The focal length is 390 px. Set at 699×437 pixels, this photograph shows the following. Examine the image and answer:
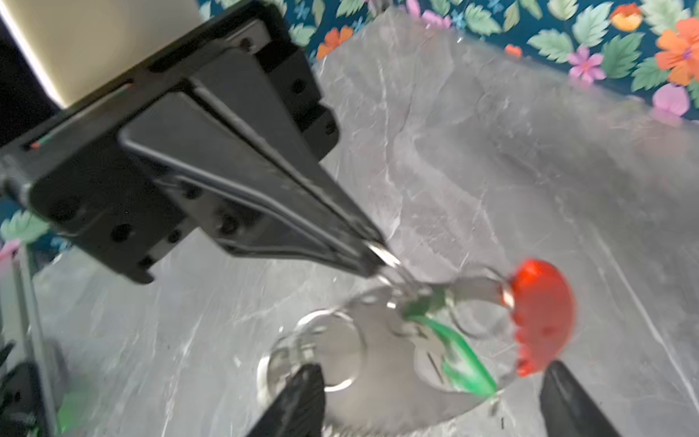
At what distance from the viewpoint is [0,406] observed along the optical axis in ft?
1.792

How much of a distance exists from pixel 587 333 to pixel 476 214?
165mm

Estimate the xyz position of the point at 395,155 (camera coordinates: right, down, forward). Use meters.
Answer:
(0.069, -0.085, 0.549)

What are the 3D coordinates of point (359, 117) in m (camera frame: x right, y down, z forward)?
(0.020, -0.155, 0.621)

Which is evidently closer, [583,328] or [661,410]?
[661,410]

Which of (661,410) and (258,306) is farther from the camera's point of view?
(258,306)

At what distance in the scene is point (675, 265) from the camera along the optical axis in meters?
0.341

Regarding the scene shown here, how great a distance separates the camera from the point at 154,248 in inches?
6.00

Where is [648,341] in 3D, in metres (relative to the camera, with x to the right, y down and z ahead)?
(0.269, 0.105, 0.324)

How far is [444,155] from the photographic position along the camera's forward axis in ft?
1.695

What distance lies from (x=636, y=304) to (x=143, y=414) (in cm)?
51.3

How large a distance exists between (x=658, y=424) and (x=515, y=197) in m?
0.236

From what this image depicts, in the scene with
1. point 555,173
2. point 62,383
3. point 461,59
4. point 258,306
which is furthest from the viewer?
point 461,59

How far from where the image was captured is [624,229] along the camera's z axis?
0.375 metres

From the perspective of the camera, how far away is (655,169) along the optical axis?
0.393 metres

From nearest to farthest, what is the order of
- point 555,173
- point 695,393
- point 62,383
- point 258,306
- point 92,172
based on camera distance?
point 92,172
point 695,393
point 555,173
point 258,306
point 62,383

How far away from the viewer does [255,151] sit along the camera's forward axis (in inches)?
4.60

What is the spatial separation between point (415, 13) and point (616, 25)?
0.404 m

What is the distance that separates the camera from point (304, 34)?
0.779 meters

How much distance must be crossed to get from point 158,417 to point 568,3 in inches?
26.16

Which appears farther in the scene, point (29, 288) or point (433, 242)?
point (29, 288)

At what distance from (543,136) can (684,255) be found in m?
0.205

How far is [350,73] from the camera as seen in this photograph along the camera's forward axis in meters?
0.691
